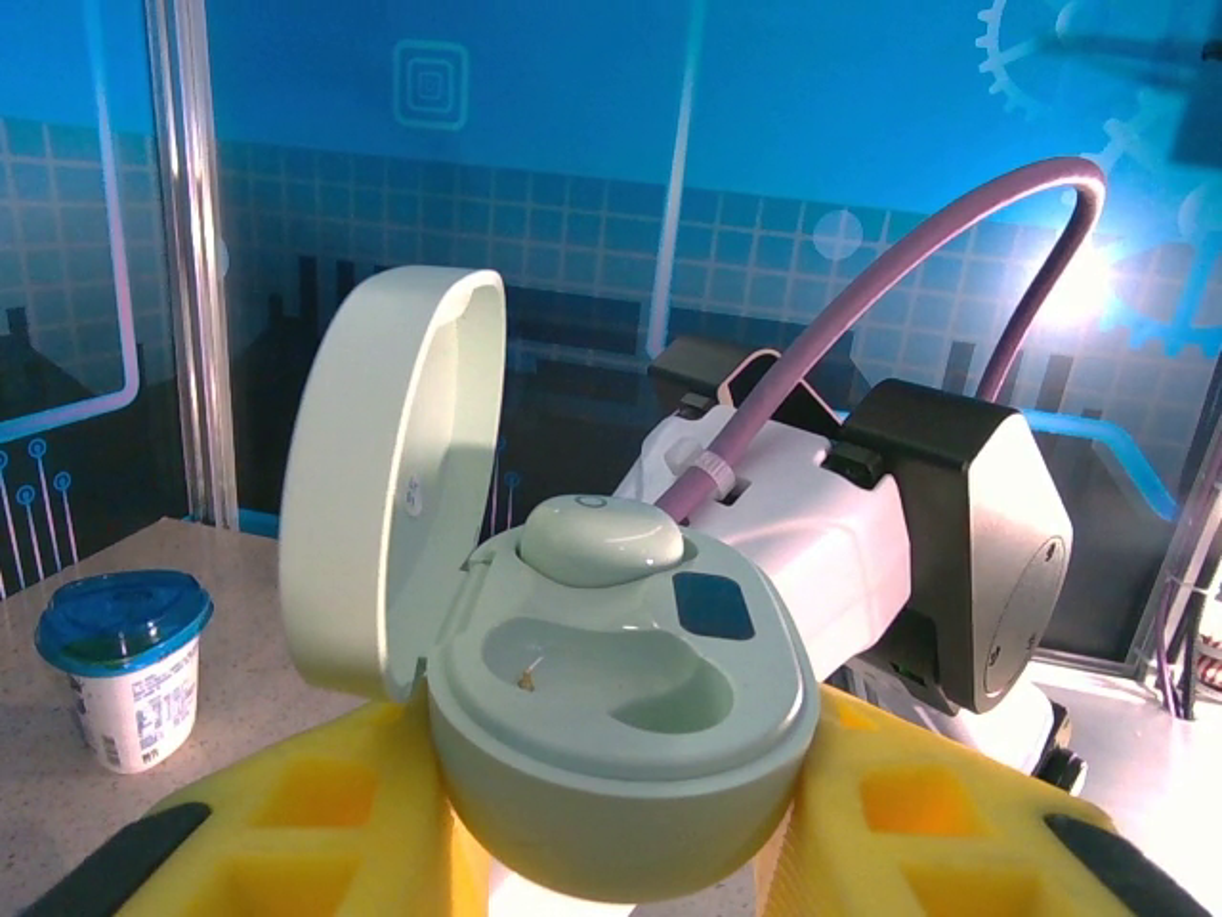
So how far is the charging case at (625, 692) from the lid at (388, 363)?
Options: 25 millimetres | 40 millimetres | 16 millimetres
40 millimetres
What's the z-distance of the lid at (388, 363) from the camera?
Options: 67 millimetres | 36 millimetres
67 millimetres
What is the real-world size of the earbud at its longest?
Options: 20 millimetres | 36 millimetres
20 millimetres
